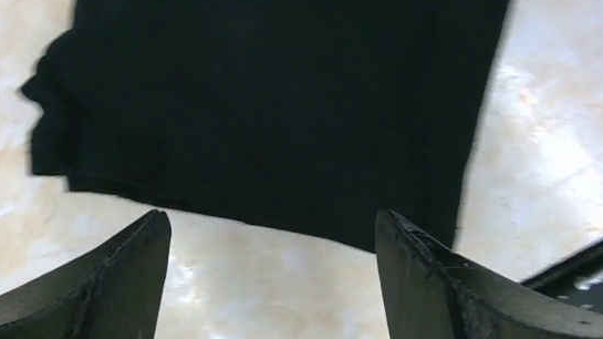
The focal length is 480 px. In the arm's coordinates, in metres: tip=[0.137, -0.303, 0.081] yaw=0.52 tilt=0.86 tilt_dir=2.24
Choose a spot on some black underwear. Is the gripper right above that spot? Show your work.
Black underwear: at (282, 62)
Where the gripper would land: (296, 202)
Offset right in the image ≈ -0.006 m
Offset up in the image ≈ 0.062 m
Image right, in the arm's axes = (cos(yaw), sin(yaw)) = (cos(0.52), sin(0.52)) = (0.868, 0.497)
Image up, in the arm's axes = (-sin(yaw), cos(yaw)) = (-0.497, 0.868)
Move = offset right · image right + offset up · image up = -0.006 · (0.868, 0.497) + 0.062 · (-0.497, 0.868) = (-0.036, 0.051) m
Target = tip + move = (0.137, -0.303) + (-0.036, 0.051) = (0.101, -0.252) m
Distance to move = √((-0.036)² + 0.051²) = 0.062 m
Lined up (within 0.02 m)? 0.062 ≥ 0.02, so no
